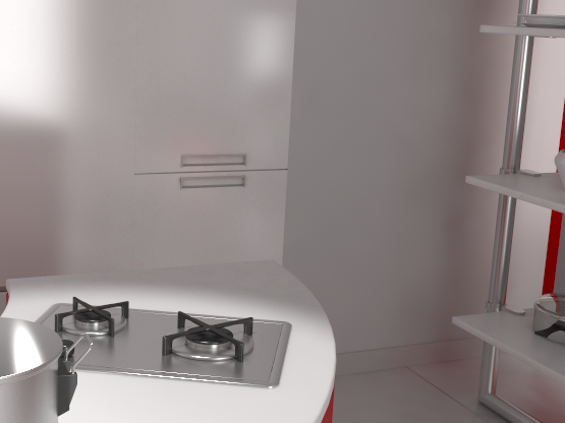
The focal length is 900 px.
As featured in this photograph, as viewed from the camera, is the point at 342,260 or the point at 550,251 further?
the point at 550,251

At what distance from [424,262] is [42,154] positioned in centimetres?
165

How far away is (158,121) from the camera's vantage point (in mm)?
3165

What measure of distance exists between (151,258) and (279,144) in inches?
25.2

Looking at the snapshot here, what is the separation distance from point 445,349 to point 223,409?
9.00ft

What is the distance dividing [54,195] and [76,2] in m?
0.66

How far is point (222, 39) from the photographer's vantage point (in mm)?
3199

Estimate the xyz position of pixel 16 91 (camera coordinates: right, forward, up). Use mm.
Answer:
(-874, 2935, 397)

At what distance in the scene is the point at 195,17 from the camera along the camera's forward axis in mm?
3140

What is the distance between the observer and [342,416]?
3.34 m

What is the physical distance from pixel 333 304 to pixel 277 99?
2.88 ft

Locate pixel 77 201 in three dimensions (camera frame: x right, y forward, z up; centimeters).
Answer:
(-71, 310, 3)

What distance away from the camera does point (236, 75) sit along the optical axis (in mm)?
3252

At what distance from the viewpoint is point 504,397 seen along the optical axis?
142 inches

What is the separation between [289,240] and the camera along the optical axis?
350 cm

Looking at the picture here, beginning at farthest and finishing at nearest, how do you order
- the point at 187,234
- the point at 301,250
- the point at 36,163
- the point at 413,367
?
the point at 413,367, the point at 301,250, the point at 187,234, the point at 36,163

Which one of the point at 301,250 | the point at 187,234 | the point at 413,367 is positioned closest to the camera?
the point at 187,234

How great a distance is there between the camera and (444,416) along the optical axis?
3.39 m

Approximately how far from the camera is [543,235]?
404cm

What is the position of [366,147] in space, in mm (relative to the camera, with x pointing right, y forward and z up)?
(330, 3552, 250)

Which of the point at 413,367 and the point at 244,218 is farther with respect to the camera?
the point at 413,367

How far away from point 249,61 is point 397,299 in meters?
1.20

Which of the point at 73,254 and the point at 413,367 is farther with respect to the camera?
the point at 413,367
